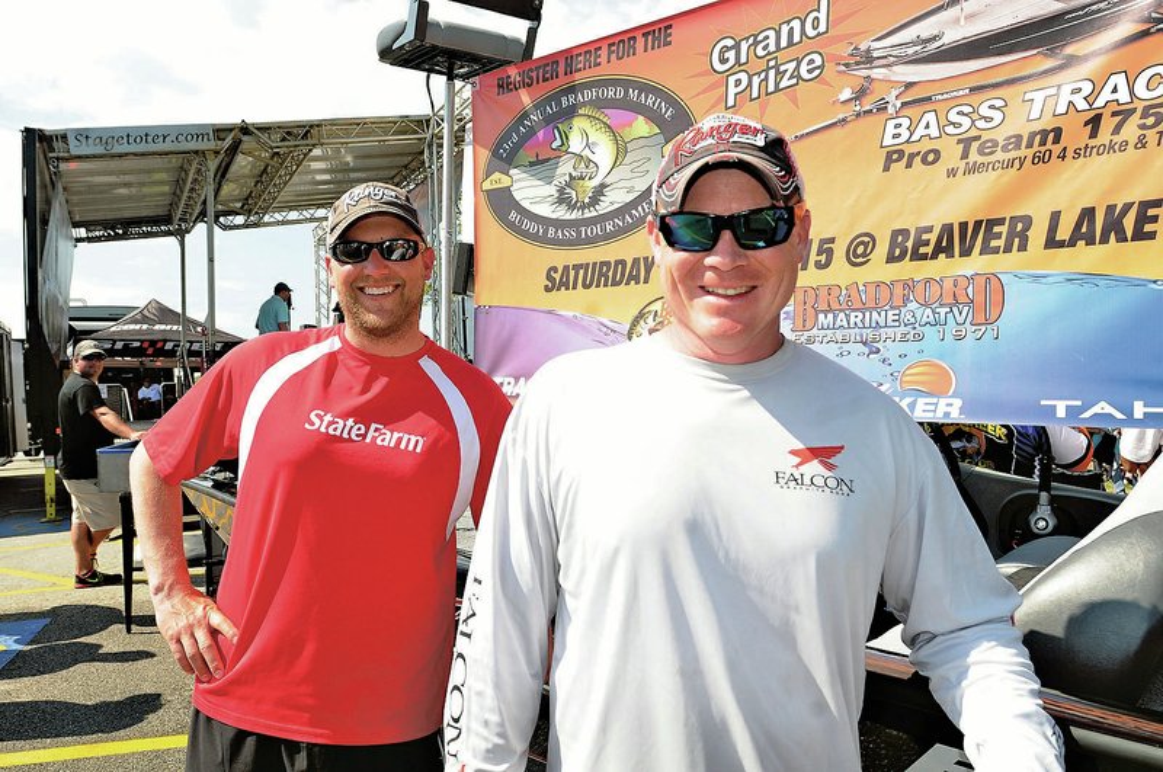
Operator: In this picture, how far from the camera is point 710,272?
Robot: Around 117.8 cm.
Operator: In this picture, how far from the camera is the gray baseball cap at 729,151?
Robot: Around 117.7 cm.
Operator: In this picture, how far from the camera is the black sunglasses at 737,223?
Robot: Around 118.6 cm.
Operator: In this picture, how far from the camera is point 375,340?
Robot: Around 156.0 cm.
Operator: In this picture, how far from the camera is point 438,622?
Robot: Around 147.2 cm.
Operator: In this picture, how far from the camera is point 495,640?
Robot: Around 114.7 cm.
